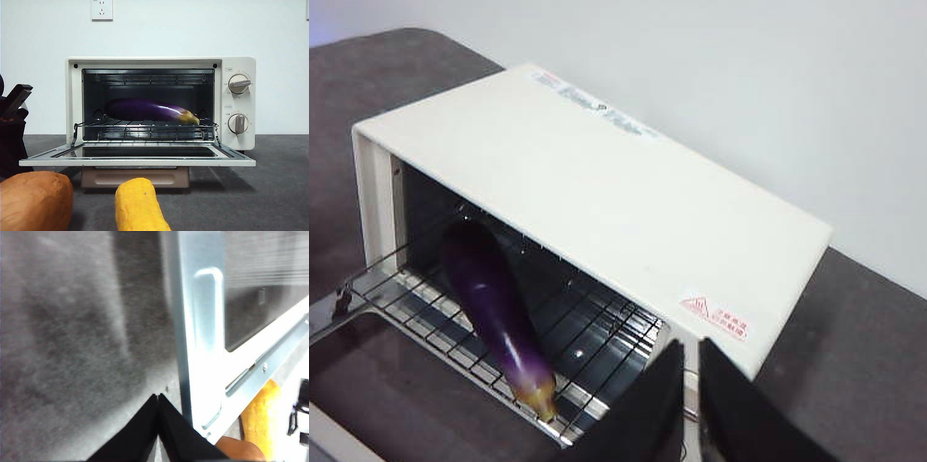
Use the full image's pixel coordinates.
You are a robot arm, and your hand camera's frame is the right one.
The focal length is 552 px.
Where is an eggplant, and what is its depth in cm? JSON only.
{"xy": [496, 303], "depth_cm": 44.0}
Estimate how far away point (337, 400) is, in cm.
47.1
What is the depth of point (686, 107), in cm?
83.8
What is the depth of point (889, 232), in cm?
79.0
